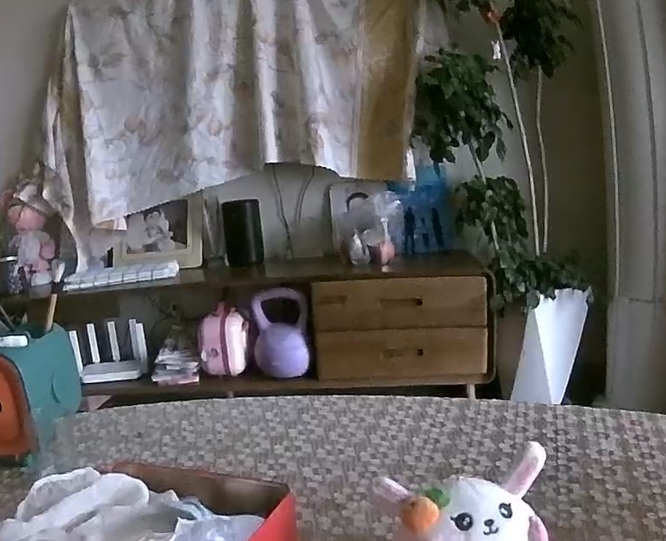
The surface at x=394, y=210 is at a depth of 76.0 in.
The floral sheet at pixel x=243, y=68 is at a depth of 77.9 in.
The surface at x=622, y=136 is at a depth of 67.3 in.
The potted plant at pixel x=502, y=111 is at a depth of 74.3 in.
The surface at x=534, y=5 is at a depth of 68.6 in.
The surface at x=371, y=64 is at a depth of 78.1 in.
